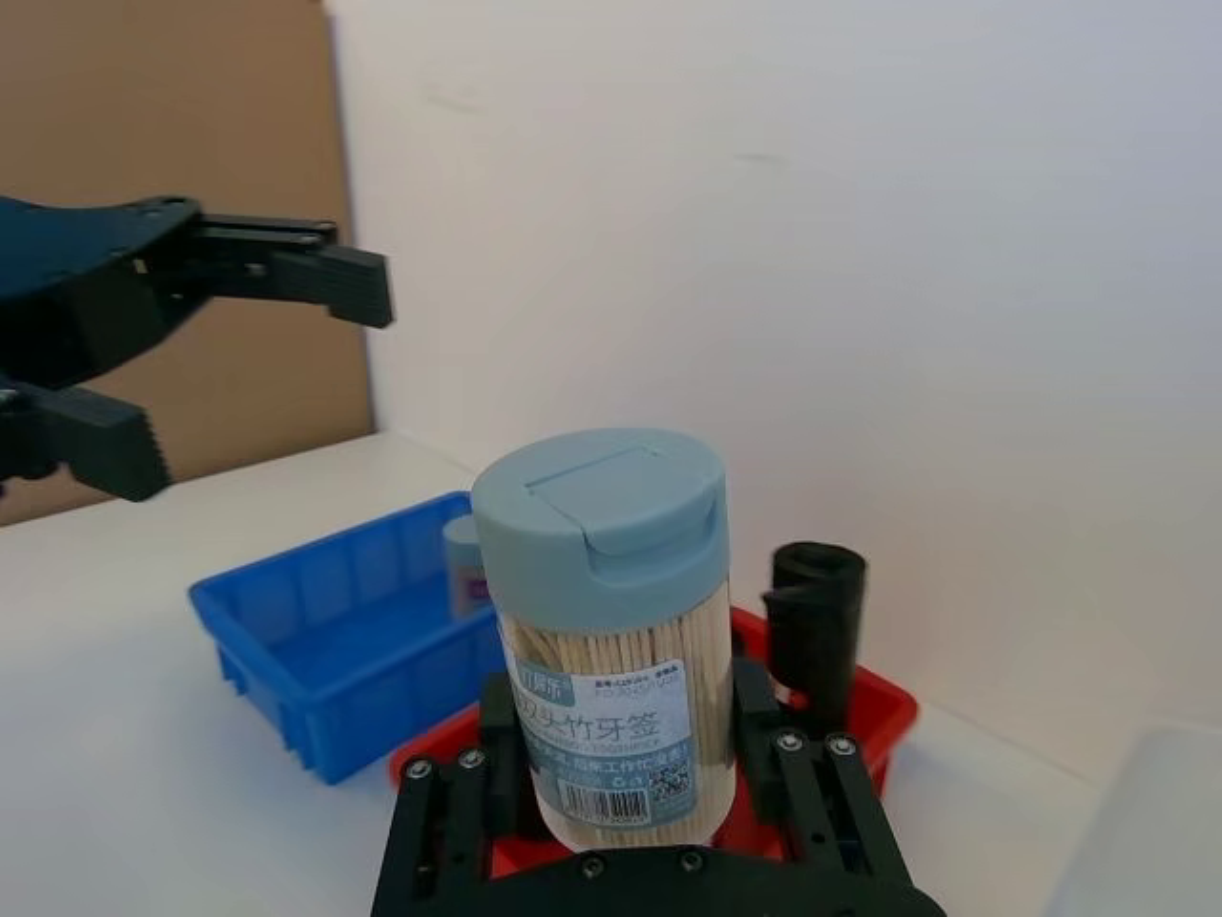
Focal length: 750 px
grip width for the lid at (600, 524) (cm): 4
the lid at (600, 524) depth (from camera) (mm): 119
